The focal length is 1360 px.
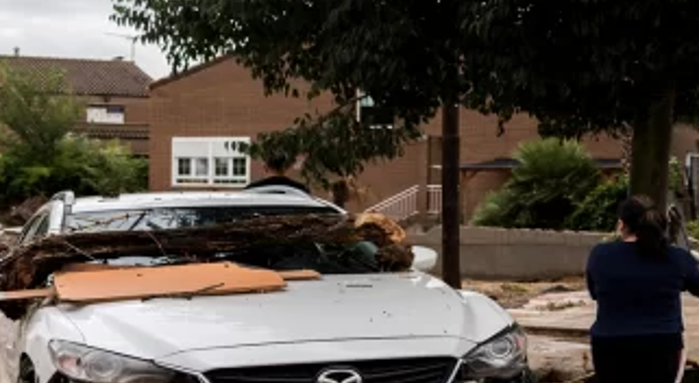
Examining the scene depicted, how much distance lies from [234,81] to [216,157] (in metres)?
2.91

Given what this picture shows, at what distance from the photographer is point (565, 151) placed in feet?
119

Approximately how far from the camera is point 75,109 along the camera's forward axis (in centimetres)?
5623

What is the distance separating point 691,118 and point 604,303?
295 inches

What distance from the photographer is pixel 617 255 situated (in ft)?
22.0

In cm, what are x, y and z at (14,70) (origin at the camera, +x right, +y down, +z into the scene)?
(-1405, -508, 5675)

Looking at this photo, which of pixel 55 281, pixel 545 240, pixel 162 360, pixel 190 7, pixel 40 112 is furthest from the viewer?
pixel 40 112

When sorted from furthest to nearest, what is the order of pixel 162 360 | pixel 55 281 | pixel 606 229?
pixel 606 229 → pixel 55 281 → pixel 162 360

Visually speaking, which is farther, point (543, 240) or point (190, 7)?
point (543, 240)

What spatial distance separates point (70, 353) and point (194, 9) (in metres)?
6.22

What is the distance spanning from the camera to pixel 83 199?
328 inches

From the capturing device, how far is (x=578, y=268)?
27750 millimetres

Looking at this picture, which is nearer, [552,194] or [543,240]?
[543,240]

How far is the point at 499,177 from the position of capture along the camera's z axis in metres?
45.5

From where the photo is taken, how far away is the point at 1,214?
44196 mm

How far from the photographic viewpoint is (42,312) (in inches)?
258

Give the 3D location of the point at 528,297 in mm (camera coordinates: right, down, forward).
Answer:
(2725, 1619, 20989)

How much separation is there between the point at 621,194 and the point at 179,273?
27.7 m

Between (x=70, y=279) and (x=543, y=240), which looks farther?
(x=543, y=240)

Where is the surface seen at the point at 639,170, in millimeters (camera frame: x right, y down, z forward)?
(2346, -164, 11254)

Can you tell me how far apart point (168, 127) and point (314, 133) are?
41.0m

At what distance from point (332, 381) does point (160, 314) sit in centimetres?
94

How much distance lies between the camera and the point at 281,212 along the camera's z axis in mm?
8237
